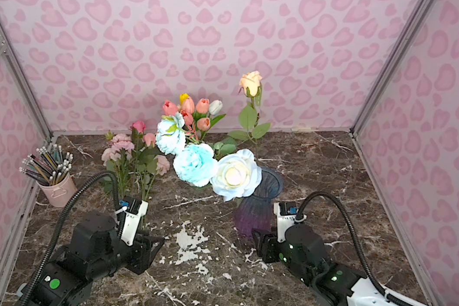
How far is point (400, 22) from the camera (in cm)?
94.8
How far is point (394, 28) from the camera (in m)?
0.97
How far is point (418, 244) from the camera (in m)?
0.97
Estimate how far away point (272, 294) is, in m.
0.85
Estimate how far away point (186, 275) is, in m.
0.89
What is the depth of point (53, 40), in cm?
99.0
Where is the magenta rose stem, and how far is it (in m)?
(137, 159), 1.108 m
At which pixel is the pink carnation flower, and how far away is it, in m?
(121, 141), 1.067 m
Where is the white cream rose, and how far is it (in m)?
(236, 176), 0.553 m
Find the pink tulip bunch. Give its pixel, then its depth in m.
(200, 118), 0.831 m
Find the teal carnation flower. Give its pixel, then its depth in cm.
(196, 162), 55.4 cm
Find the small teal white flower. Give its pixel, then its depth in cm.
(170, 135), 52.3 cm
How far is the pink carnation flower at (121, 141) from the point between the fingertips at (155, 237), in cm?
43.2
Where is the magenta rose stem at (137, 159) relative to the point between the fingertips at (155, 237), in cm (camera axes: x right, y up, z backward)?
-9.6, 17.7, -37.4
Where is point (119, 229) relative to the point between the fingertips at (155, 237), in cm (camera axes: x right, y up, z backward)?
-7.2, 2.8, 4.7
